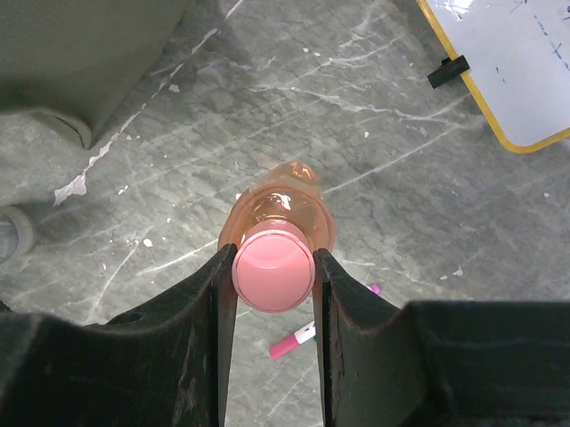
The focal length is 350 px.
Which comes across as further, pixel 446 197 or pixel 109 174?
pixel 446 197

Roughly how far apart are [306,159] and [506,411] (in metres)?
0.298

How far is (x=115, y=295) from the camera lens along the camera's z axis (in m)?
0.328

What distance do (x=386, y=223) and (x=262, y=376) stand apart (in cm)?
19.5

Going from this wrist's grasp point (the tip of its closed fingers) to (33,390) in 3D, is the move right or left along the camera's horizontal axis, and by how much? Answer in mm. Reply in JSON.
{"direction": "left", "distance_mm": 19}

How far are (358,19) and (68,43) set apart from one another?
0.231 m

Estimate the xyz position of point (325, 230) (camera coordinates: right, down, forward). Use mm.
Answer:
(16, 9, 167)

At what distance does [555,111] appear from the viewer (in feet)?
0.934

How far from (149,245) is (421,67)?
301 mm

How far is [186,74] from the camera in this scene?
12.12 inches

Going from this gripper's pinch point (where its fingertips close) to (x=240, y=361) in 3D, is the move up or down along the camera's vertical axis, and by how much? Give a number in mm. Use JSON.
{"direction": "down", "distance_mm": 132}

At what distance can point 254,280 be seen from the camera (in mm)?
127

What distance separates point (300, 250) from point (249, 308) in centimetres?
22.9

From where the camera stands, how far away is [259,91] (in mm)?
314

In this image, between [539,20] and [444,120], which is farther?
[444,120]

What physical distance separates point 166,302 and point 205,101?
26.1 centimetres

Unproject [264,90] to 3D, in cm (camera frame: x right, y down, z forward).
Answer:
(-2.4, -10.8, 31.4)

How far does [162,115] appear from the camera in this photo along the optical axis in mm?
311

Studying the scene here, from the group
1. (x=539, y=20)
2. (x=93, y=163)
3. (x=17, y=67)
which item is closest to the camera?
(x=17, y=67)

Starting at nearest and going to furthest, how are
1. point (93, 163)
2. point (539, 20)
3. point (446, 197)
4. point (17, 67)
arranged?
point (17, 67) < point (539, 20) < point (93, 163) < point (446, 197)

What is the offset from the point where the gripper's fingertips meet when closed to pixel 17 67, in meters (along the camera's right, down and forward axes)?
(-0.147, -0.096, 0.040)

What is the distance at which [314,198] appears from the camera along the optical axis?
169 millimetres

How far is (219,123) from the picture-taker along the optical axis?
0.315m

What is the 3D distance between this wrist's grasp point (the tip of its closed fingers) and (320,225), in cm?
2.3

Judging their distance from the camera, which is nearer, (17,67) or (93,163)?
(17,67)

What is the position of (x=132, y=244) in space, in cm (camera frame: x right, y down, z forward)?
(-14.8, 3.1, 32.3)

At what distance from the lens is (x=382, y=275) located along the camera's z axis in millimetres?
342
